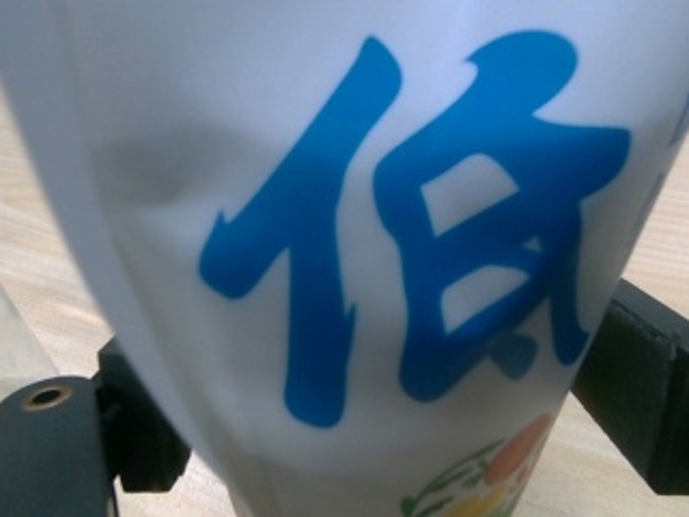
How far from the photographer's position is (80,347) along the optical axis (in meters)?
0.19

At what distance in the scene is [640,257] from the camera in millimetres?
220

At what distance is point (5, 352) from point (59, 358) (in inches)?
2.72

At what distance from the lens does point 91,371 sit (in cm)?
18.0

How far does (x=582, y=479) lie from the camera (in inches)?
5.41

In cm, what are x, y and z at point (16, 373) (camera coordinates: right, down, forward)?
(-8.9, 3.1, 12.7)

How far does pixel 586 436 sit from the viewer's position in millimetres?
148

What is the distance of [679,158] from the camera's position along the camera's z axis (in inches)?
11.79

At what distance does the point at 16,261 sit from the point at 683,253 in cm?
33.5

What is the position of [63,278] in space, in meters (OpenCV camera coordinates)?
(-0.138, 0.010, 0.229)

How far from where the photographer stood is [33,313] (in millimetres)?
210

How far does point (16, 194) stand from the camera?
30.5 cm

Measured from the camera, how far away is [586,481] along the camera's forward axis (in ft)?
0.45

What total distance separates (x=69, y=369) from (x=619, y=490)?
0.19 m

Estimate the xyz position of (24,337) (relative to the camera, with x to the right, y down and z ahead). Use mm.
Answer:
(-93, 23, 136)
